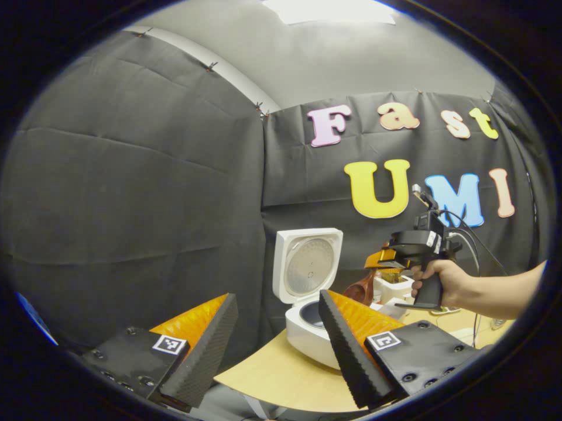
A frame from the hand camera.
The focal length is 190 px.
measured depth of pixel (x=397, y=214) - 31.7 in.
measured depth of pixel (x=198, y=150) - 29.0 in.
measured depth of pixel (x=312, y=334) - 15.3 in.
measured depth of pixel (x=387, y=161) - 33.2 in.
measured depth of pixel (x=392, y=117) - 33.9 in.
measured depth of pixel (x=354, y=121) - 38.7 in.
